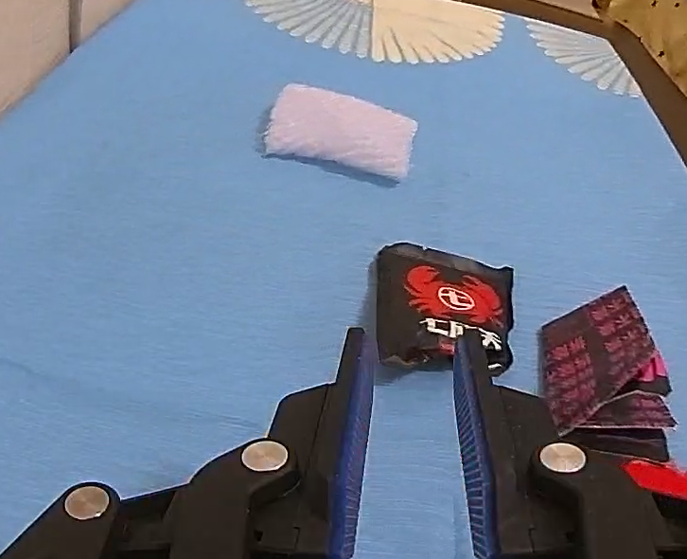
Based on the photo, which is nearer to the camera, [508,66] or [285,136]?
[285,136]

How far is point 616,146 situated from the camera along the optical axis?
389mm

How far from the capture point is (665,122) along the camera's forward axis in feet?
2.686

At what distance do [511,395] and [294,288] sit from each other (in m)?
0.173

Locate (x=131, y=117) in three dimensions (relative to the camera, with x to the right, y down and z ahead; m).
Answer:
(-0.129, -0.093, 0.323)

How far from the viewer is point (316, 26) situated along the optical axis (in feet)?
1.502

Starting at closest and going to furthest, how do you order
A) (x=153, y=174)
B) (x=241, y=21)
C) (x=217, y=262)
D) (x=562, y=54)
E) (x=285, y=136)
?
(x=217, y=262) < (x=153, y=174) < (x=285, y=136) < (x=241, y=21) < (x=562, y=54)

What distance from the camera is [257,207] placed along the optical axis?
294mm

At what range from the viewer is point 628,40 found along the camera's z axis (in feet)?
3.235

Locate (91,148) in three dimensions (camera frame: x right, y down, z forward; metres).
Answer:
(-0.142, -0.068, 0.297)

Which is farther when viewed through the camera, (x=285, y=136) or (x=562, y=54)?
(x=562, y=54)

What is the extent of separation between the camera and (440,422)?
0.223m

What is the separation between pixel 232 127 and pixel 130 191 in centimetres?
8.3

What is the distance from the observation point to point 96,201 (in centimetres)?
27.3

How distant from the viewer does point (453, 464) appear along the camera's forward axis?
20.9 cm

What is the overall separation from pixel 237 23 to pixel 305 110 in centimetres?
15.7

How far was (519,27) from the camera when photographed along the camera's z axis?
51.9 cm

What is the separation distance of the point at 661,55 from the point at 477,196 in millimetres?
774

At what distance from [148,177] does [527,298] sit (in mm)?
204

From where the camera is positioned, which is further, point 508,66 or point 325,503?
point 508,66

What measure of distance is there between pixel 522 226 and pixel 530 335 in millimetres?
79

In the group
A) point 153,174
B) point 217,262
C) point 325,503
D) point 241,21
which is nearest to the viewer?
point 325,503

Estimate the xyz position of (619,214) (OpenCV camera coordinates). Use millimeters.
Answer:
(172, -38, 334)
